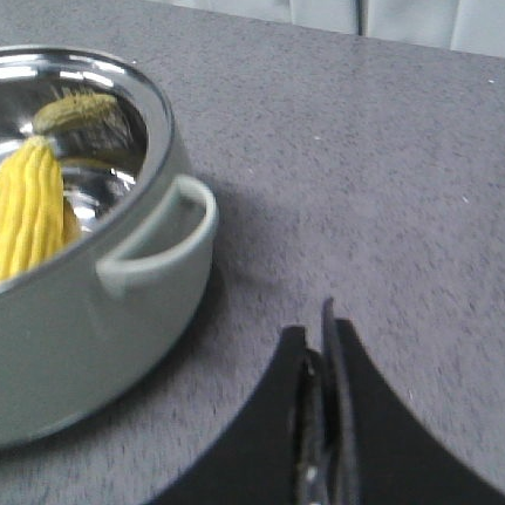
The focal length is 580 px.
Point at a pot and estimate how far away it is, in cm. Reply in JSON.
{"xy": [39, 347], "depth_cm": 27.2}
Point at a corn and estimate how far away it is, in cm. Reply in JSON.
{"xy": [19, 226], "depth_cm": 33.7}
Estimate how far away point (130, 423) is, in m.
0.343
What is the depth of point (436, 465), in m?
0.068
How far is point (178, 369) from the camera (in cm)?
36.7
